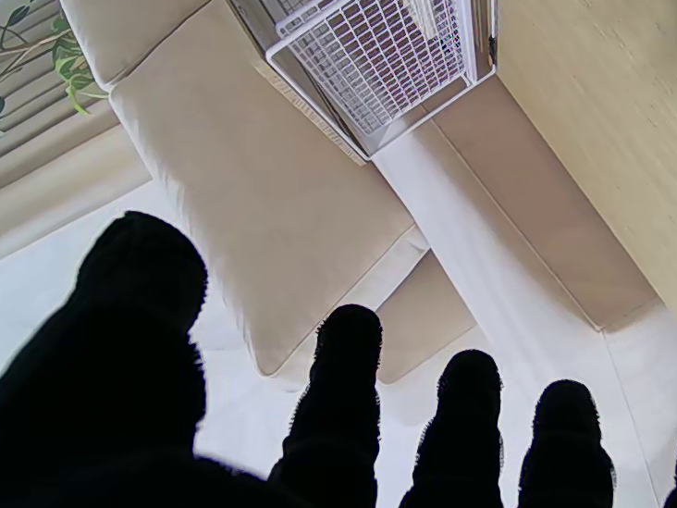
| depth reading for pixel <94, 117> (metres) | 0.65 |
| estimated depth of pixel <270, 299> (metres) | 0.57 |
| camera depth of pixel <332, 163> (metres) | 0.57 |
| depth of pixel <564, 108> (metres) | 0.32 |
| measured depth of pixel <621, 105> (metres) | 0.26 |
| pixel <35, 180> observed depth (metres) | 0.65 |
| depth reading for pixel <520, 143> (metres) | 0.48 |
